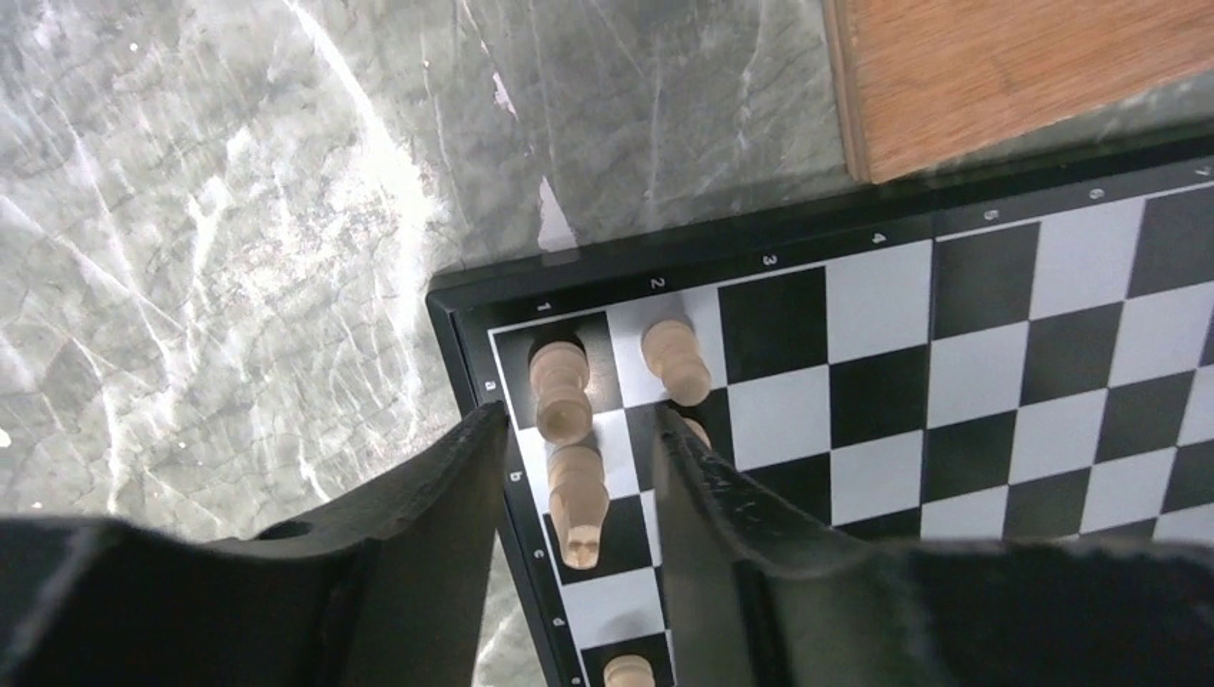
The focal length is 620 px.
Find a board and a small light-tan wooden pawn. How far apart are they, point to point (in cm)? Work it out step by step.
Board: pixel (958, 347), depth ≈ 18.9 cm
Small light-tan wooden pawn: pixel (667, 342), depth ≈ 16.6 cm
Offset across the image ≈ 9.2 cm
Depth offset = 18.9 − 16.6 = 2.3 cm
Distance = √(offset across the image² + depth offset²) = √(9.2² + 2.3²) = 9.5 cm
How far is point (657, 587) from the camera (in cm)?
21.4
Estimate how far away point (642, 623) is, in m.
0.220
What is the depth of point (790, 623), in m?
0.046
